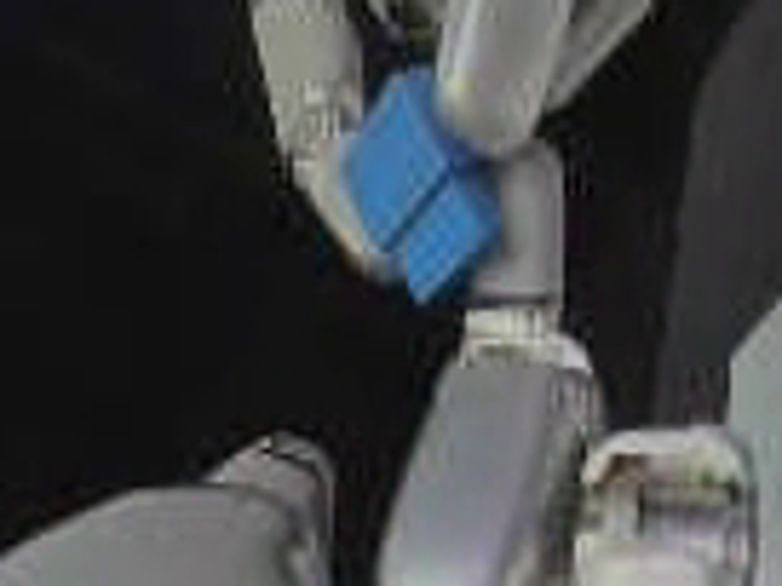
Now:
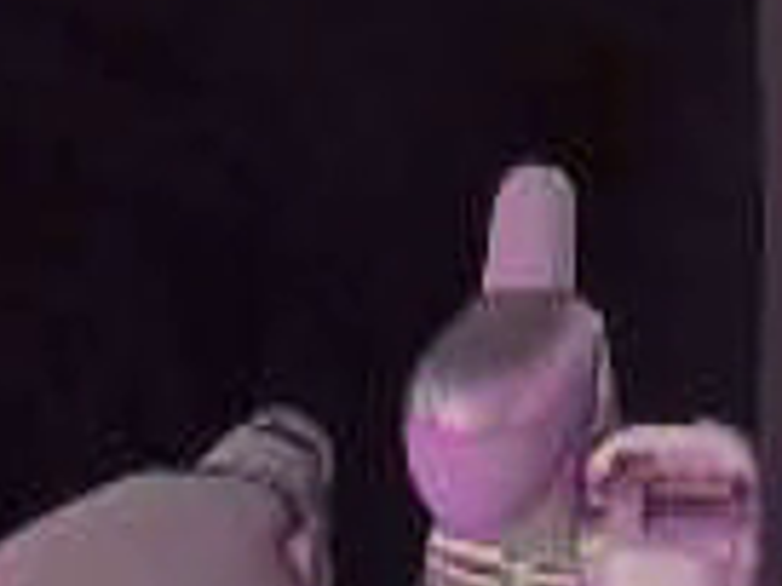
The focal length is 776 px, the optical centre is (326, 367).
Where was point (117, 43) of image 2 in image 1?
[65, 195]
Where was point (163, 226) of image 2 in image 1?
[67, 392]
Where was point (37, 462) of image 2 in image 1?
out of view
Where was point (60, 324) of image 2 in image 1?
out of view
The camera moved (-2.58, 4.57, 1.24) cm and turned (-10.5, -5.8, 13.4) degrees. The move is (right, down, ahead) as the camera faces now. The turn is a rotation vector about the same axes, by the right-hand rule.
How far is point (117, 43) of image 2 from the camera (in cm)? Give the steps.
Same point in image 1: (65, 195)
Lens distortion: too large to triangulate
Estimated depth ≈ 84.9 cm
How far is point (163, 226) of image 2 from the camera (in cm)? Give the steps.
Same point in image 1: (67, 392)
Lens distortion: too large to triangulate
Estimated depth ≈ 78.2 cm
